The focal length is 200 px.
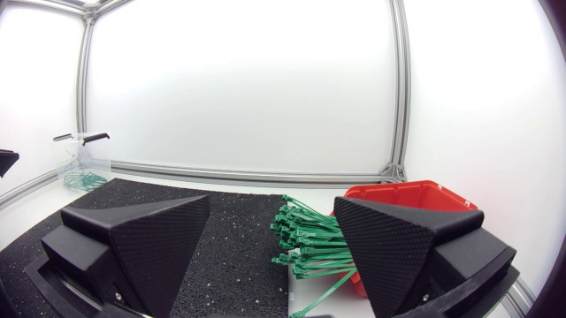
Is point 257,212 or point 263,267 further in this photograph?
point 257,212

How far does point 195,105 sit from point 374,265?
656 millimetres

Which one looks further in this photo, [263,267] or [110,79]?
[110,79]

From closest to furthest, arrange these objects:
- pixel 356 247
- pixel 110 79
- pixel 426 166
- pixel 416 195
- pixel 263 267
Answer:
1. pixel 356 247
2. pixel 263 267
3. pixel 416 195
4. pixel 426 166
5. pixel 110 79

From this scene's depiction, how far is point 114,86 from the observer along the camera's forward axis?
1.998 ft

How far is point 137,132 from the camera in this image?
645 mm

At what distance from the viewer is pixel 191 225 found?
0.261 ft

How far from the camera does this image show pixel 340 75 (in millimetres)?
574

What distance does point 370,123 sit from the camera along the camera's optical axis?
600 millimetres

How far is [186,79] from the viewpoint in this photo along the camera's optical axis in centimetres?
59.7

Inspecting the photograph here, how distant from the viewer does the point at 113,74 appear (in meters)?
0.598

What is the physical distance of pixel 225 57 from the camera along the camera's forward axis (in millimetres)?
578

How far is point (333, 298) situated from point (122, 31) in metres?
1.069

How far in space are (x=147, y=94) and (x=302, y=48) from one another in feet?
1.853

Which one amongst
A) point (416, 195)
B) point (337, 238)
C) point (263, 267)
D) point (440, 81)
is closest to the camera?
point (337, 238)

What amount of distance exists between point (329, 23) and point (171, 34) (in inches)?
21.42

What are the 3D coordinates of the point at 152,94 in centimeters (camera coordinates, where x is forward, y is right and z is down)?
(61.3, -44.1, -19.5)

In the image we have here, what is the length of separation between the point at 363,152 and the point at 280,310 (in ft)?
1.808

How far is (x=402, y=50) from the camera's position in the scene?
49.8 centimetres

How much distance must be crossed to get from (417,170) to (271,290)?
52.4cm

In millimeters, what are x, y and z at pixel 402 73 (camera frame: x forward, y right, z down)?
(516, 410, -241)

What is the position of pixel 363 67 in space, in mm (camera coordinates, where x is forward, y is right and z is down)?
(563, 283, -261)

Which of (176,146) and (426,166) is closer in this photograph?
(426,166)
